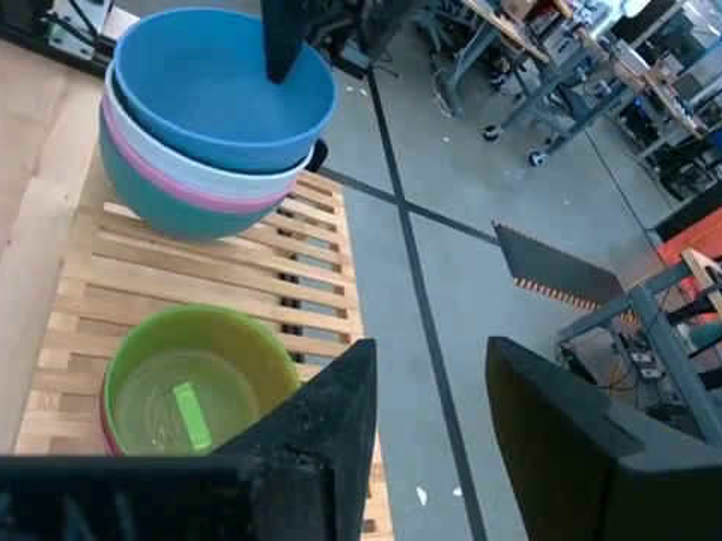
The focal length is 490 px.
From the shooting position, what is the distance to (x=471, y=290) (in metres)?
2.530

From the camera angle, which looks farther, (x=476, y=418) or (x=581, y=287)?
(x=581, y=287)

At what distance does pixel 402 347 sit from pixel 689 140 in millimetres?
5852

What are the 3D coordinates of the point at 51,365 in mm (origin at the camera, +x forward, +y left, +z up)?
(310, 192, -60)

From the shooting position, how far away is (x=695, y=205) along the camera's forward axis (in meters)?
4.513

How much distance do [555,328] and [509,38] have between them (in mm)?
1988

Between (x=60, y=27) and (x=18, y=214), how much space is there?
1.014 feet

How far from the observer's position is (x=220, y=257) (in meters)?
0.431

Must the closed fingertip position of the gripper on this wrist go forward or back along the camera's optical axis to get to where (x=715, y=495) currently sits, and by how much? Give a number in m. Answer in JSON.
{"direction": "back", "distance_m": 0.068}

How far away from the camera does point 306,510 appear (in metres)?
0.049

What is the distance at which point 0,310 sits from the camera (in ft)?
1.528

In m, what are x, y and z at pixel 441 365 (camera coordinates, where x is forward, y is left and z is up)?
(2.082, -0.350, -0.413)

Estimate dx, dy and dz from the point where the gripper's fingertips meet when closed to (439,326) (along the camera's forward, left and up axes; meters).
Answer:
(2.111, -0.350, -0.240)

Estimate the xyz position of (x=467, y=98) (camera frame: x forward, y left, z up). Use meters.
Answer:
(4.105, -0.908, 1.466)

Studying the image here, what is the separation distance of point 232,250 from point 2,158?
31.7 cm

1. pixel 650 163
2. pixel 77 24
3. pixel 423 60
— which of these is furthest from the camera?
pixel 650 163

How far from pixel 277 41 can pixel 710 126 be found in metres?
6.737

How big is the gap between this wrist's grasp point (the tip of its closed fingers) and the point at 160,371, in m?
0.265

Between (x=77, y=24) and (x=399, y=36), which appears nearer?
(x=77, y=24)

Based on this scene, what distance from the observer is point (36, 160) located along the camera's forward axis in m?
0.572

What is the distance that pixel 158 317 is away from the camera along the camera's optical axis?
0.301 meters

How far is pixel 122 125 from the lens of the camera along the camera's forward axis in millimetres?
315

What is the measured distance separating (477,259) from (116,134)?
100.82 inches

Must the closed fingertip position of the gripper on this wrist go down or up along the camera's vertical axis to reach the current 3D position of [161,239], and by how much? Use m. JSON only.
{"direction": "up", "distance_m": 0.045}

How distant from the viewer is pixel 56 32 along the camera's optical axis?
666 millimetres

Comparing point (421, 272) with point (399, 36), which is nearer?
point (421, 272)

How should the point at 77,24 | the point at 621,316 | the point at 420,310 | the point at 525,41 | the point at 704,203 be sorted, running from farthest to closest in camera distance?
the point at 704,203
the point at 525,41
the point at 621,316
the point at 420,310
the point at 77,24
